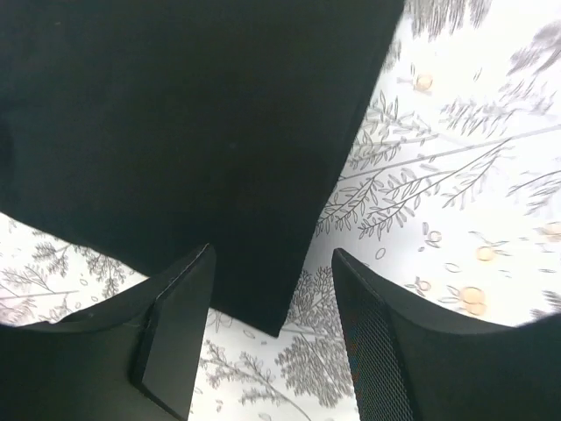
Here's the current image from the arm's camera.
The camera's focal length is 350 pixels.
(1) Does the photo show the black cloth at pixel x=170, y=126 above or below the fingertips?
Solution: Above.
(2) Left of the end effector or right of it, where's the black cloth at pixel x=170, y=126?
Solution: Left.
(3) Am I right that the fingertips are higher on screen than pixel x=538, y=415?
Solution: Yes.
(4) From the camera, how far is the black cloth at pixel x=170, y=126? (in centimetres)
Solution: 22.0cm.
